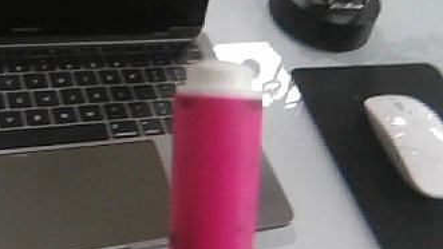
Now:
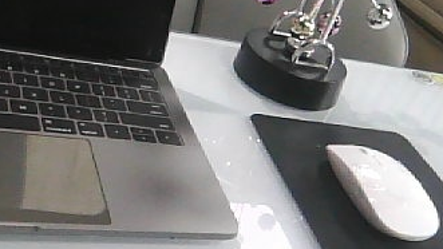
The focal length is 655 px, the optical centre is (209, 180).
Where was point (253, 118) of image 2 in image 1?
[294, 74]
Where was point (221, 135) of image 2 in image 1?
[265, 102]
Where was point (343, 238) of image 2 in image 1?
[383, 204]
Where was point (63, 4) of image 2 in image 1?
out of view
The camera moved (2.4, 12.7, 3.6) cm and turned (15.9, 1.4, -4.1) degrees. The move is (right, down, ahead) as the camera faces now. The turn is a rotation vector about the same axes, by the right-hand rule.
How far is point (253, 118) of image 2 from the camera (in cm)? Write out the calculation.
In image 1: (294, 74)
Lens distortion: small
Corrected for the turn = (294, 74) rotated by (-15.9, -1.4, 4.1) degrees = (278, 263)
Disparity in y = 263 - 118 = 145 px
Pixels from centre = 263 - 180 = 83 px
Depth = (focal length × move down - pixels from centre × move ahead) / disparity = (655 × 12.7 - 83 × 3.6) / 145 = (8318.5 - 298.8) / 145 = 8019.7 / 145 = 55.3 cm
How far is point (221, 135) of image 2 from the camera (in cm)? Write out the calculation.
In image 1: (265, 102)
Lens distortion: small
Corrected for the turn = (265, 102) rotated by (-15.9, -1.4, 4.1) degrees = (248, 289)
Disparity in y = 289 - 135 = 154 px
Pixels from centre = 289 - 180 = 109 px
Depth = (focal length × move down - pixels from centre × move ahead) / disparity = (655 × 12.7 - 109 × 3.6) / 154 = (8318.5 - 392.4) / 154 = 7926.1 / 154 = 51.5 cm
